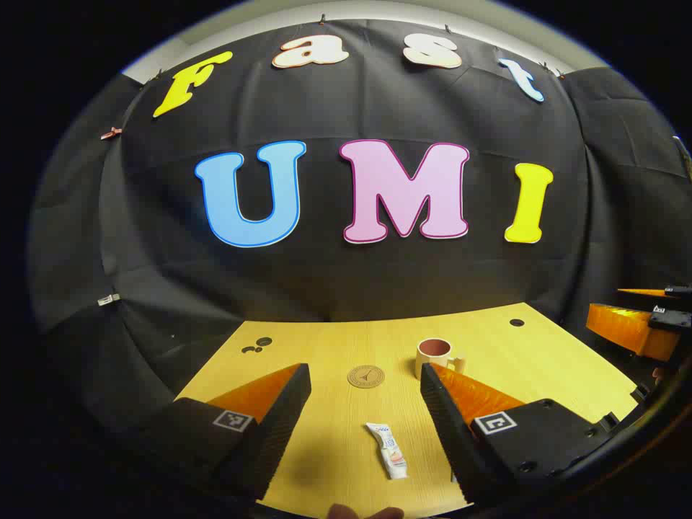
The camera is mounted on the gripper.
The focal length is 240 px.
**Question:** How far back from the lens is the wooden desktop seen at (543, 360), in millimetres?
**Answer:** 403 millimetres

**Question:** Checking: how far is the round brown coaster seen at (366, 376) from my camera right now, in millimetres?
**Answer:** 483 millimetres

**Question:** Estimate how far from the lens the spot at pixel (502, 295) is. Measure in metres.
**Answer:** 0.685 metres

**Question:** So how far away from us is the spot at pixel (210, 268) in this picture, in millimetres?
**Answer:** 660 millimetres

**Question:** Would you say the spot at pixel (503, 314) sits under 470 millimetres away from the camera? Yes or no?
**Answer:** no

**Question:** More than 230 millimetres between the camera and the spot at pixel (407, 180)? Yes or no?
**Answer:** yes

